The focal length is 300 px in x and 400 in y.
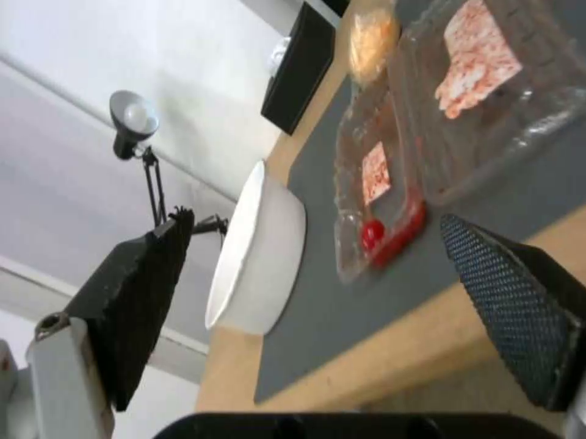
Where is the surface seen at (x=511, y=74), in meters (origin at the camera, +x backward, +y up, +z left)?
(-0.216, 0.078, -0.160)

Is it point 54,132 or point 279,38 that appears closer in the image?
point 279,38

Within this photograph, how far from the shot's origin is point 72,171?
1.177m

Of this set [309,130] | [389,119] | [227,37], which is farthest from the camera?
[227,37]

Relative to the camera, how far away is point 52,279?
104.2 centimetres

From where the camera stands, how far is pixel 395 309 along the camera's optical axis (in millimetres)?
253

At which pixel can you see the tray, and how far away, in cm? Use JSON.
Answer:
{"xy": [427, 139], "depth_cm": 27.3}

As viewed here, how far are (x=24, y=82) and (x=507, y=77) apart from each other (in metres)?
1.337

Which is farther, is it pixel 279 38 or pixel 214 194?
pixel 214 194

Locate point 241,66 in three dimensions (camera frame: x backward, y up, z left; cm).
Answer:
(-84.6, 32.3, 14.9)

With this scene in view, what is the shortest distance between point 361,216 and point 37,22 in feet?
3.505

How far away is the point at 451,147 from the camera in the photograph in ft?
0.808

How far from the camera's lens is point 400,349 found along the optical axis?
23.7 centimetres

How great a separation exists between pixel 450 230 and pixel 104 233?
50.76 inches

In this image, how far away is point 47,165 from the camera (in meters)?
1.161

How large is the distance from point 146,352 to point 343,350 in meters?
0.244

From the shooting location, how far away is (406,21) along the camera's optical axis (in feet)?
1.300

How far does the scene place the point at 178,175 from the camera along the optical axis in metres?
1.086
